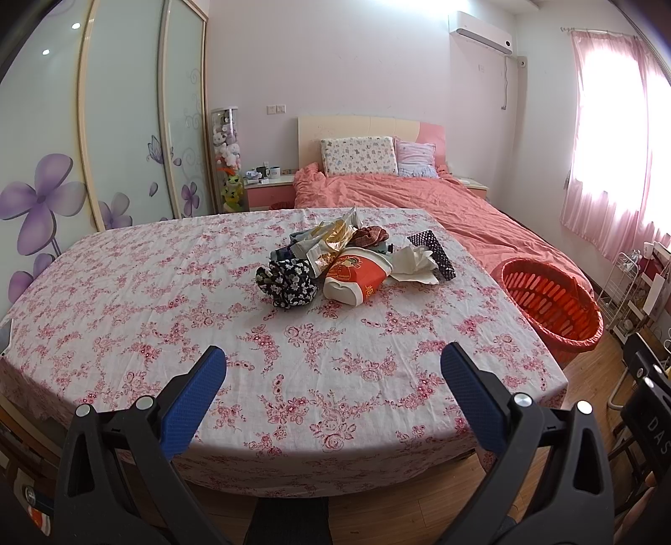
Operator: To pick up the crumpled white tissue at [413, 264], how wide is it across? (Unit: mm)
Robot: Somewhere near 75mm.
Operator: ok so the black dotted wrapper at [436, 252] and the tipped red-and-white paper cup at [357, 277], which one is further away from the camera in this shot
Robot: The black dotted wrapper lies farther out.
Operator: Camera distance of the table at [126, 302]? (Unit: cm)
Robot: That's 32.8cm.
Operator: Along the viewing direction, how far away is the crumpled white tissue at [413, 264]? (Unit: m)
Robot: It's roughly 0.378m from the lens.
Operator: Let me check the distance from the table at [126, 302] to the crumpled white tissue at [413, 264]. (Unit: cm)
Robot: That's roughly 47.4cm.
